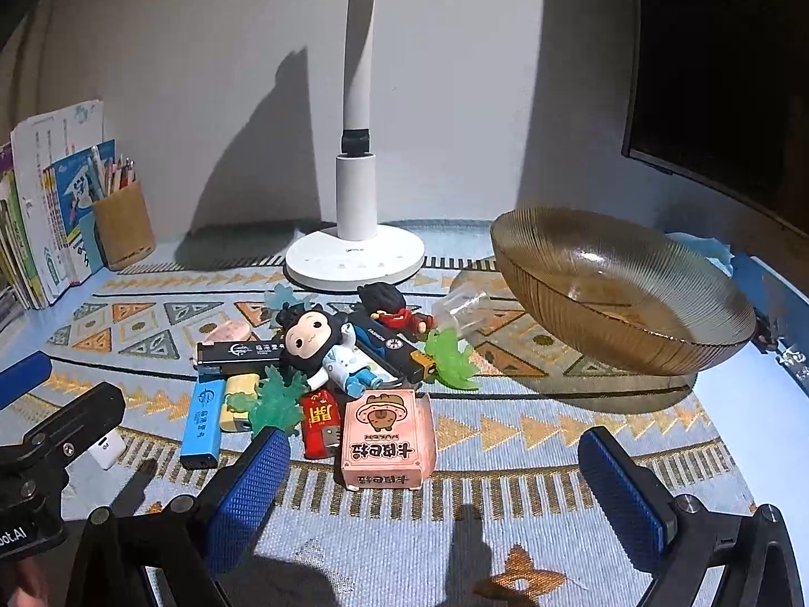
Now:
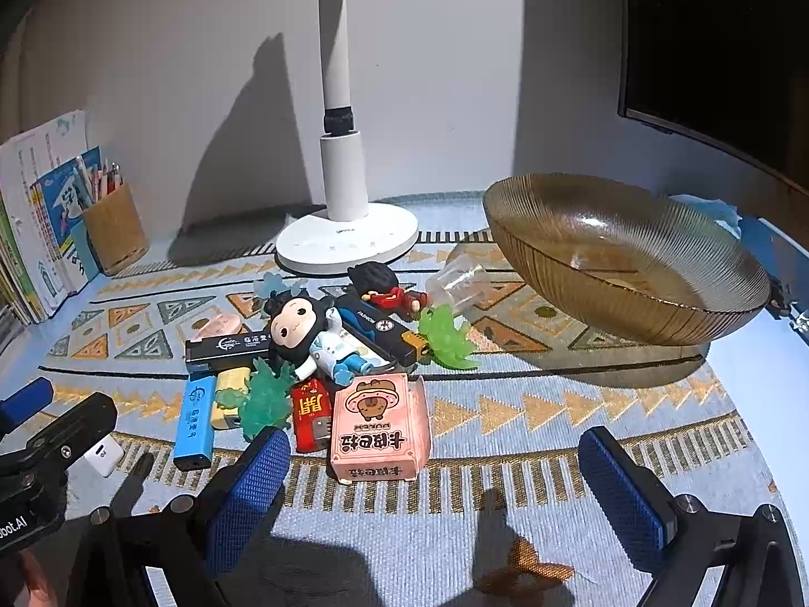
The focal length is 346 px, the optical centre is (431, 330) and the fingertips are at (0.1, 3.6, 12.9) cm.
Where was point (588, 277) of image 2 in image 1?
[585, 308]
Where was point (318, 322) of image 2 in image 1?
[333, 336]
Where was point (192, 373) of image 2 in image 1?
[202, 375]
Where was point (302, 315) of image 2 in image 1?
[318, 328]
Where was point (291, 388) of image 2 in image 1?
[301, 397]
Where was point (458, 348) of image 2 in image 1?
[462, 370]
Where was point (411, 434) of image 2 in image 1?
[418, 446]
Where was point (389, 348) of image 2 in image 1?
[399, 365]
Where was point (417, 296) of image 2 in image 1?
[423, 318]
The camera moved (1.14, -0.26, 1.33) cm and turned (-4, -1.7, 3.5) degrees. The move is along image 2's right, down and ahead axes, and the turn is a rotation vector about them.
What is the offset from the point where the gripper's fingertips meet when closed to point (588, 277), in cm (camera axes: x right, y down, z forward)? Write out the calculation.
Same point in image 1: (585, 308)
Lens distortion: small
Without the rotation = (585, 308) rotated by (4, 1.7, -3.5) degrees = (596, 273)
Shift in x = 596 − 588 = 8 px, too small to triangulate
Depth ≈ 16.9 cm
Right of the camera ≈ 8.4 cm
Down from the camera ≈ -2.8 cm
From the fingertips = (right, down, depth) − fingertips = (8.4, -2.8, 16.9) − (0.1, 3.6, 12.9) = (8.3, -6.4, 4.0) cm
Between the fingers? no
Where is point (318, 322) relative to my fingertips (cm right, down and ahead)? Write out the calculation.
Same point in image 1: (333, 336)
Lens distortion: small
Without the rotation = (333, 336) rotated by (4, 1.7, -3.5) degrees = (344, 318)
Shift in x = 344 − 318 = 26 px
Pixels from centre = 344 − 431 = -87 px
Depth = (focal length × move right − pixels from centre × move ahead) / shift = (346 × 1.14 − (-87) × 1.33) / 26 = (394.44 − (-115.71)) / 26 = 510.15 / 26 = 19.6 cm
Right of the camera ≈ -6.6 cm
Down from the camera ≈ -0.5 cm
From the fingertips = (right, down, depth) − fingertips = (-6.6, -0.5, 19.6) − (0.1, 3.6, 12.9) = (-6.7, -4.1, 6.7) cm
Between the fingers? no
